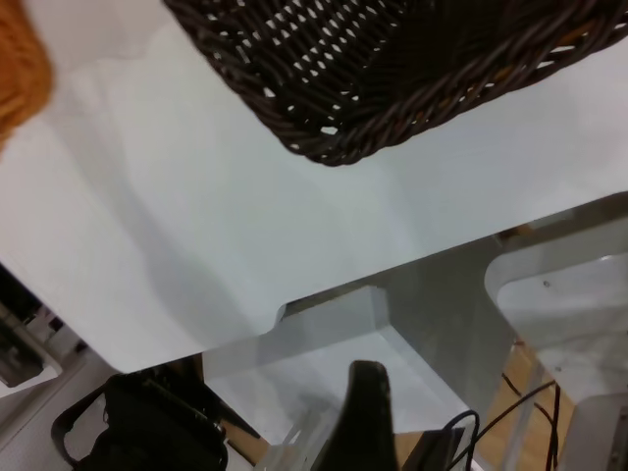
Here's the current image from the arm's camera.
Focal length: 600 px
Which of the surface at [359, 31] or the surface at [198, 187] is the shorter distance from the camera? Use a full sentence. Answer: Between the surface at [198, 187] and the surface at [359, 31], the nearer to the camera turns out to be the surface at [359, 31].
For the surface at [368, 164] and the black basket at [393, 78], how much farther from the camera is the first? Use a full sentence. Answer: From the camera, the surface at [368, 164] is more distant than the black basket at [393, 78] by 0.128 metres.
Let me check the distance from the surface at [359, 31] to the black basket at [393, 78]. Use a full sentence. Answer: The black basket at [393, 78] lies at a distance from the surface at [359, 31] of about 0.044 metres.
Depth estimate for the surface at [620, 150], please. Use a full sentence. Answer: The surface at [620, 150] lies at roughly 0.311 metres from the camera.
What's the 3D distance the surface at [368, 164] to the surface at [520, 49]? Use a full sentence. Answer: Between the surface at [368, 164] and the surface at [520, 49], the distance is 0.192 metres.
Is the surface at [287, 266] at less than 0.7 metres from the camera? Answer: Yes
